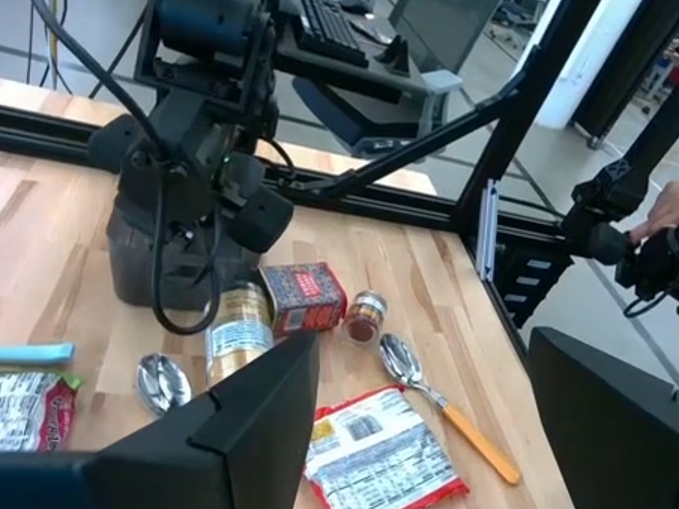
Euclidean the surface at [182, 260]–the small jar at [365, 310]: 190 mm
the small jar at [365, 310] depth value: 519 mm
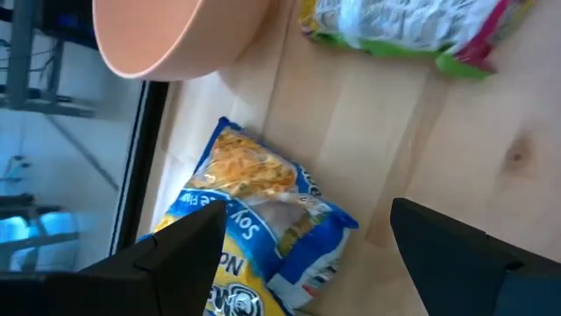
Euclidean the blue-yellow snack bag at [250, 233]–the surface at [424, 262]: 87 mm
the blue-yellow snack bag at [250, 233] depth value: 148 mm
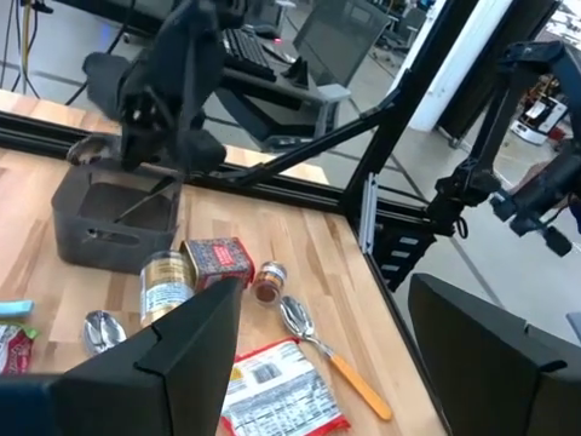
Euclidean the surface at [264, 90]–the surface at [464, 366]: 1111 mm
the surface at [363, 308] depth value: 601 mm
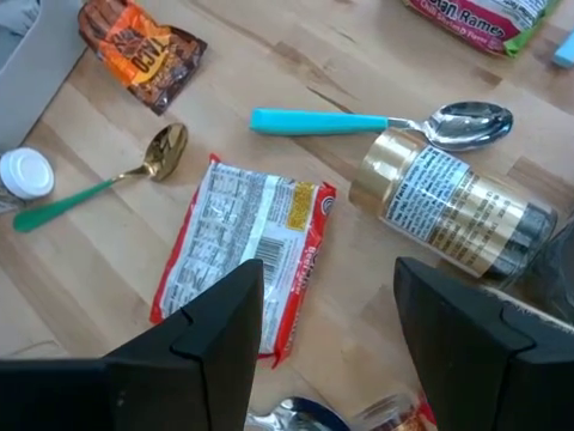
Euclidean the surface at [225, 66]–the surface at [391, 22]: 150 mm
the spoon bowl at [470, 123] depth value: 267 mm
